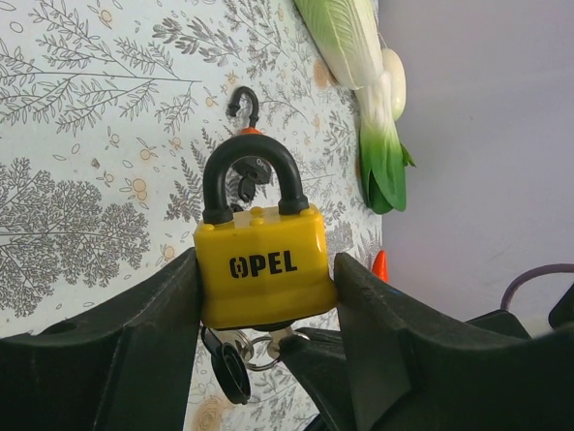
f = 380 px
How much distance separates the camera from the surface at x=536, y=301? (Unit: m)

0.65 m.

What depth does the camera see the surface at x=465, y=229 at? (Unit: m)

0.70 m.

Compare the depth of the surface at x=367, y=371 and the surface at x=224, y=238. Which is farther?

The surface at x=224, y=238.

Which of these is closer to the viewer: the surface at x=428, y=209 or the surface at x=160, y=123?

The surface at x=160, y=123.

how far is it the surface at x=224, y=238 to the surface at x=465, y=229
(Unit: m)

0.67 m.

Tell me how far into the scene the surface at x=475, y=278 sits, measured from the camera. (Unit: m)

0.69 m.

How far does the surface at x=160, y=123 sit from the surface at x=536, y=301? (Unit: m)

0.67 m.

